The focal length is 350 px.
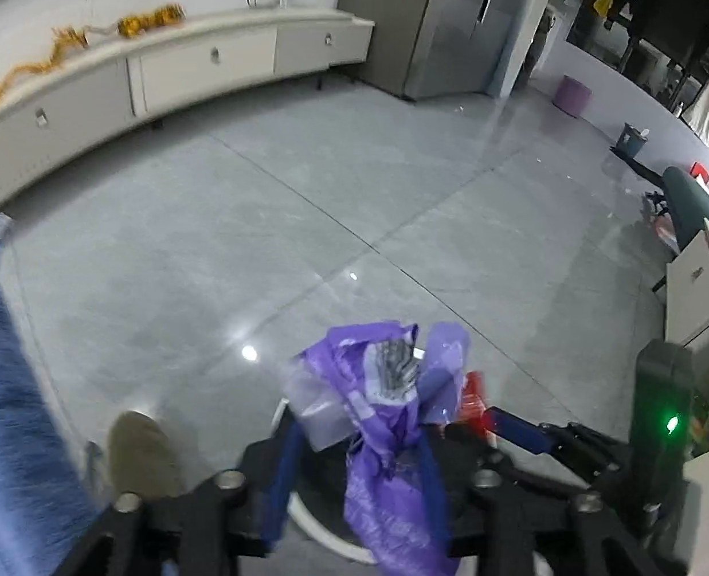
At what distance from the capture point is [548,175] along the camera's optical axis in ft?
4.87

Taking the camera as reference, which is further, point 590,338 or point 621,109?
point 621,109

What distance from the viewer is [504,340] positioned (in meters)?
0.78

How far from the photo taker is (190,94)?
1.04 metres

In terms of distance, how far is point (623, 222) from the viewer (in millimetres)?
1435

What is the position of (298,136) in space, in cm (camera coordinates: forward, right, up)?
(120.9, -20.4, 56.6)

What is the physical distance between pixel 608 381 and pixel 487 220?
2.056 ft

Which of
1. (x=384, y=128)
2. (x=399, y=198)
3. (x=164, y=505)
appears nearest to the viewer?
(x=164, y=505)

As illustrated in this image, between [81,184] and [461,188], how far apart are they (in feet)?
4.36

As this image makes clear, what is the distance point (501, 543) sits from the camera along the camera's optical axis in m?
0.06

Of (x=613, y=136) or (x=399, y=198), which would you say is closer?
(x=399, y=198)

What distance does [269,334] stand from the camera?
0.69 meters

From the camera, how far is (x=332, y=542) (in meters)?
0.26

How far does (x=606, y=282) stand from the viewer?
103.9 cm

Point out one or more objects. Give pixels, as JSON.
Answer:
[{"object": "purple bag", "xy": [391, 450]}]

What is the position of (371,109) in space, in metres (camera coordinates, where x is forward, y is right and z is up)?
(1.487, 0.077, 0.831)

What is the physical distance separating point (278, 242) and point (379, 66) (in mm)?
1291

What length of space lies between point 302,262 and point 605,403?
0.86 meters
